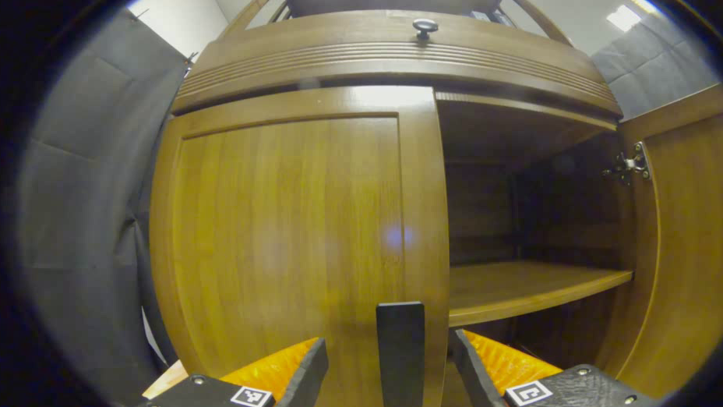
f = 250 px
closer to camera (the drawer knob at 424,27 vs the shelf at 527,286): The drawer knob.
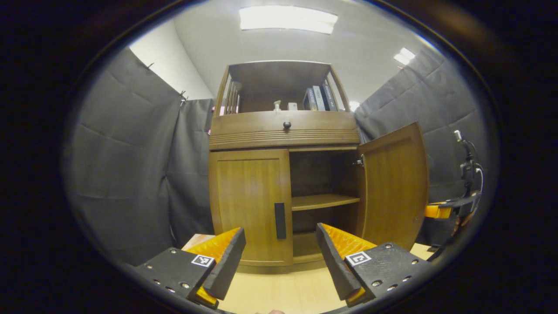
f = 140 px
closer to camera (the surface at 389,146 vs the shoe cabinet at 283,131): The surface at 389,146.
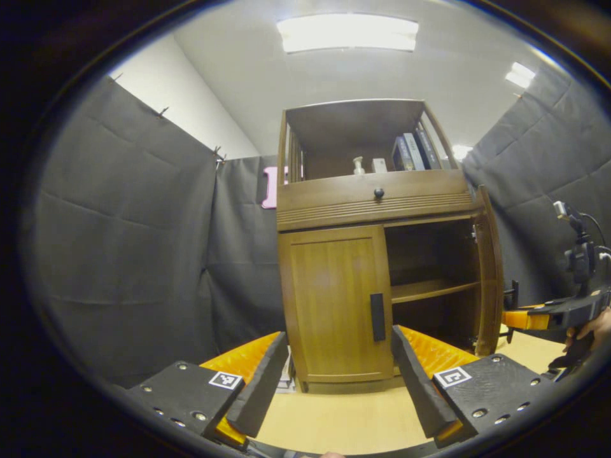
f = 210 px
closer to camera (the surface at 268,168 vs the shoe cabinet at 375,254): The shoe cabinet at 375,254.
